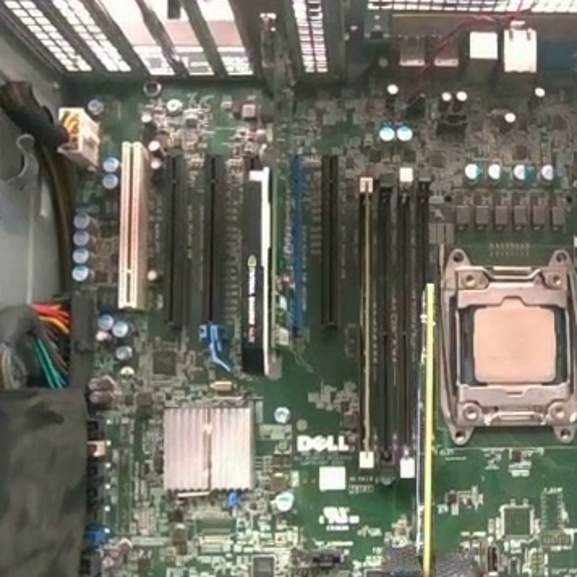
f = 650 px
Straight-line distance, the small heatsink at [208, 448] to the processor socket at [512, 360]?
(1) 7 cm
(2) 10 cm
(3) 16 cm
3
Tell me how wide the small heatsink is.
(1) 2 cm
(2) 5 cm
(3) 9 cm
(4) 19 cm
2
